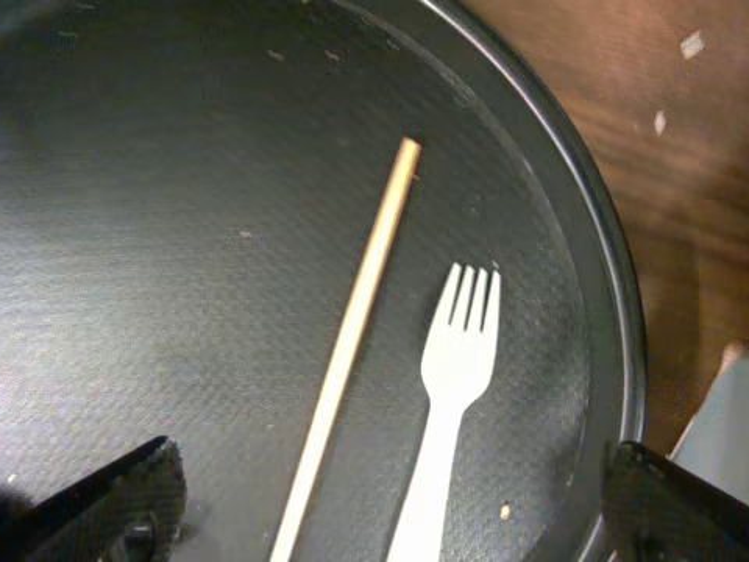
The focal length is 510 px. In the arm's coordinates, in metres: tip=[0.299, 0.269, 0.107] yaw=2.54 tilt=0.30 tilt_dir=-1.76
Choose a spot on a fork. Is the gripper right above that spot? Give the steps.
Fork: at (459, 350)
Going straight down, the gripper lands at: (431, 325)
Error right in the picture ~ 0.013 m
Error up in the picture ~ -0.010 m
Picture right, in the arm's axes = (cos(yaw), sin(yaw)) = (cos(2.54), sin(2.54)) = (-0.824, 0.566)
Picture up, in the arm's axes = (-sin(yaw), cos(yaw)) = (-0.566, -0.824)
Move = error right * picture right + error up * picture up = 0.013 * (-0.824, 0.566) + (-0.010) * (-0.566, -0.824) = (-0.005, 0.016) m
Target = tip + move = (0.299, 0.269) + (-0.005, 0.016) = (0.294, 0.285) m
Distance to move = sqrt((-0.005)**2 + 0.016**2) = 0.017 m
Lined up (within 0.02 m)? 0.017 < 0.02, so yes
